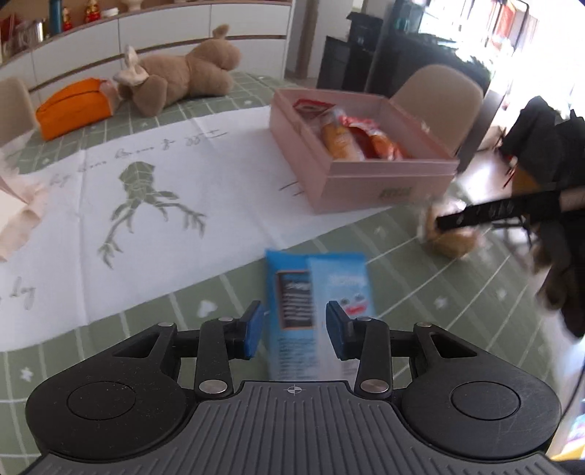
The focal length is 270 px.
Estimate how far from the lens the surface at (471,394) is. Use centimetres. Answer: About 4.9 centimeters
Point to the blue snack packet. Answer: (314,292)
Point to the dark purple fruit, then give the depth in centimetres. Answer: Not in frame
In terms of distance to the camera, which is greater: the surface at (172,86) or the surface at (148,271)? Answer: The surface at (172,86)
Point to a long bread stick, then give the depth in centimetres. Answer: No long bread stick in this image
